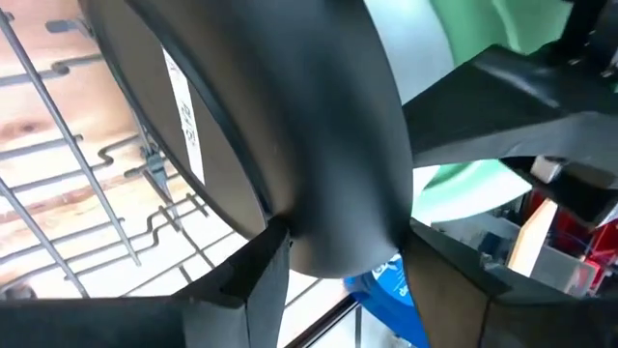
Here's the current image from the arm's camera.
<question>farther from camera: pixel [240, 265] or pixel [332, 264]?</question>
<answer>pixel [332, 264]</answer>
<question>Checking: how far is pixel [345, 35] from my camera right now in mm? Digits only.</question>
<answer>60</answer>
<question>how far between pixel [345, 35] and pixel [40, 275]
I need it in mm. Digits only.</question>
<answer>294</answer>
